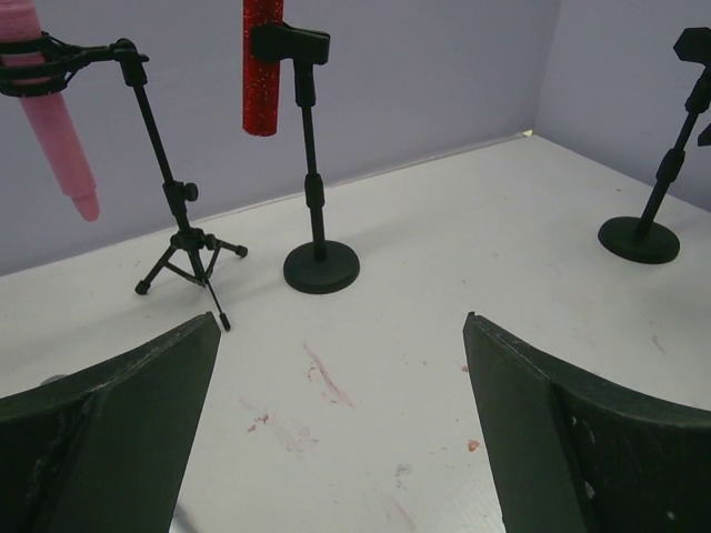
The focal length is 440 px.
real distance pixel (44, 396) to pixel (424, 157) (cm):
91.1
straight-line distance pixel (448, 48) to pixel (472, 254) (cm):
42.6
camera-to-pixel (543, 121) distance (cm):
100.8
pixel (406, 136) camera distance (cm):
87.8
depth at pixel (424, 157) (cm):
92.9
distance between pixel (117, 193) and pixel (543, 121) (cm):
90.6
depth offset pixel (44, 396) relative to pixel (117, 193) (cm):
-59.5
